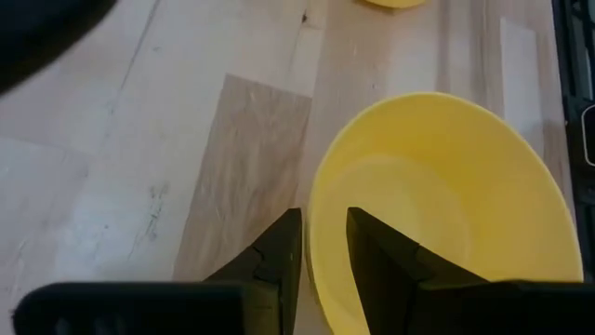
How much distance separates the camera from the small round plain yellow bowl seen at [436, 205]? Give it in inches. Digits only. 6.2
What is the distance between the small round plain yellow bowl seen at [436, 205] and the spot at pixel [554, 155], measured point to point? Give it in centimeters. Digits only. 11.3
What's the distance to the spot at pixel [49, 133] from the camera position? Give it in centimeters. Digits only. 12.4
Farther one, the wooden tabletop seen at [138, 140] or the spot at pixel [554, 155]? spot at pixel [554, 155]
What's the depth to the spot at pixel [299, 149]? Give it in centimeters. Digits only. 15.3
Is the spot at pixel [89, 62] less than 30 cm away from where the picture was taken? yes
